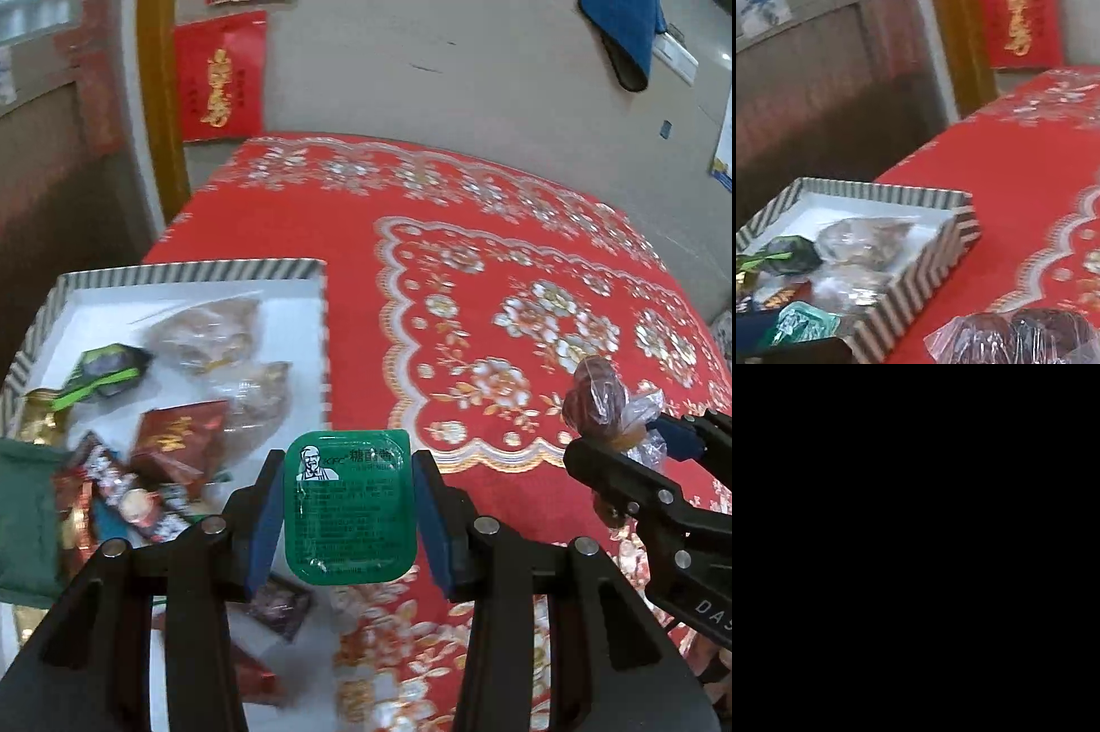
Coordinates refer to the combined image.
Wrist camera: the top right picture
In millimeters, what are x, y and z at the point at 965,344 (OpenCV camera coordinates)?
(12, 43, 102)

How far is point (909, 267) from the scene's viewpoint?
250mm

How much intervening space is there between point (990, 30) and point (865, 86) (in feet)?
0.85

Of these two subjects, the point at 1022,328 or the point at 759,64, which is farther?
the point at 759,64

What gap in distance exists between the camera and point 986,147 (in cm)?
44.9

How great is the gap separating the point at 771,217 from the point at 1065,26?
21.76 inches

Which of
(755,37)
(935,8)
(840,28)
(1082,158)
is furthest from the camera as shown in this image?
(935,8)

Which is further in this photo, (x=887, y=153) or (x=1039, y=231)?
(x=887, y=153)

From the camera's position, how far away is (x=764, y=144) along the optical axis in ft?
1.90

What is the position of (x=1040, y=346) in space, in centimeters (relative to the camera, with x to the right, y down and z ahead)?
(3.1, 4.3, 9.7)

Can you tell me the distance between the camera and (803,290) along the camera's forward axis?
10.12 inches

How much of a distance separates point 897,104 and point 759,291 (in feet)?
1.54

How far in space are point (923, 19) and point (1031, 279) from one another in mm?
604

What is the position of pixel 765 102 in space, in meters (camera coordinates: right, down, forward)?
(-0.225, -0.125, 0.571)

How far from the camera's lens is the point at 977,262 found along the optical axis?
0.29 m

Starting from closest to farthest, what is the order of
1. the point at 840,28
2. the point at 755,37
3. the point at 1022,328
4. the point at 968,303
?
the point at 1022,328
the point at 968,303
the point at 755,37
the point at 840,28

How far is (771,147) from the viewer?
1.931 ft

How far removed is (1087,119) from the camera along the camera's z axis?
0.45 metres

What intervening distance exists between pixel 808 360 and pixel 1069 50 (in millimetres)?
674

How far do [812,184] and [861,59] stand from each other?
12.60 inches

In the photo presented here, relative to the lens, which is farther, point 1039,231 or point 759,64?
point 759,64

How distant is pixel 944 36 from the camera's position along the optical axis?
738 millimetres

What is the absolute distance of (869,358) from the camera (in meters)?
0.23
